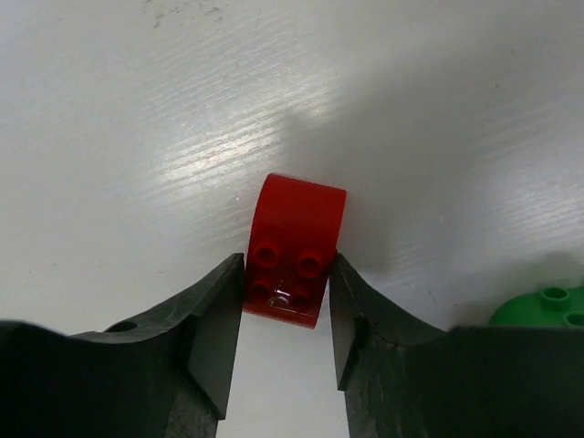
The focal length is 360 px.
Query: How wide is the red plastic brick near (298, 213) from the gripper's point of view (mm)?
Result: about 30 millimetres
